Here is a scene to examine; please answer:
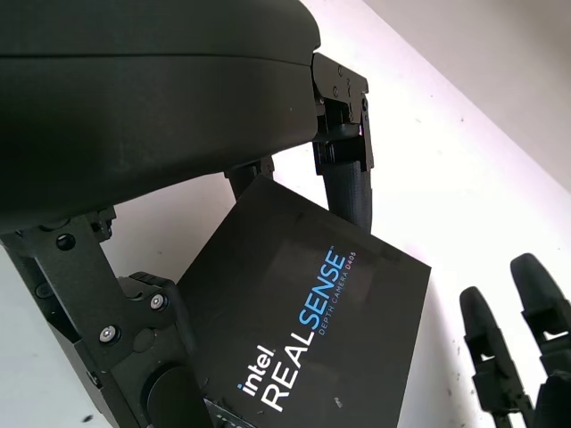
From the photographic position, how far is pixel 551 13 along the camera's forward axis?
1.423ft

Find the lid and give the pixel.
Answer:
(304, 331)

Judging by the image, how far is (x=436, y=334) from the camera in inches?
11.70
